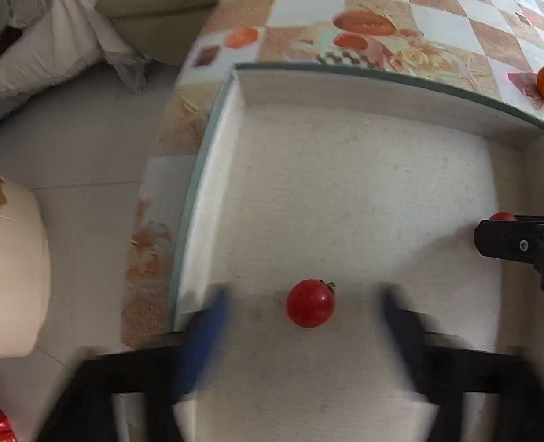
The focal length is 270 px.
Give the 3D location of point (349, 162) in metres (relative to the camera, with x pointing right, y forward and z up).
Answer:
(0.043, 0.145, 0.033)

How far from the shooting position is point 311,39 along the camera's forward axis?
177 millimetres

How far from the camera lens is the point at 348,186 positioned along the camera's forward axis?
0.142m

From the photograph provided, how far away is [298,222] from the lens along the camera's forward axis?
0.466ft

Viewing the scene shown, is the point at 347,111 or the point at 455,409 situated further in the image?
the point at 347,111

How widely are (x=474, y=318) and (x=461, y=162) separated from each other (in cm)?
9.4

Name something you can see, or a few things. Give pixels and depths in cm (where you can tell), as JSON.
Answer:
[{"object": "red cherry tomato", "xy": [311, 303], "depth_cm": 11.0}, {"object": "white shallow box", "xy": [232, 127], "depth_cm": 14.9}, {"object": "sofa", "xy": [148, 0]}, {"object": "round stool", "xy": [16, 268]}]

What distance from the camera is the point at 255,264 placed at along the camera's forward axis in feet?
0.462

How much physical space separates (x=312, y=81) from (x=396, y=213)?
89 millimetres

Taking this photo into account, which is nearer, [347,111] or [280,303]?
[280,303]

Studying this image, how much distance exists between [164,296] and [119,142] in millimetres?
1006

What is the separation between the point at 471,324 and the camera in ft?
0.365

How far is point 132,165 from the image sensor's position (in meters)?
0.881

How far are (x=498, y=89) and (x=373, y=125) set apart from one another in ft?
0.429

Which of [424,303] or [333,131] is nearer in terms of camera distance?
[424,303]

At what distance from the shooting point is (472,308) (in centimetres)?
11.3

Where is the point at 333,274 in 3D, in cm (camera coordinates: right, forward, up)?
(3.1, 13.2, -2.7)

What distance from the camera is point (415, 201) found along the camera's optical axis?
0.134 metres
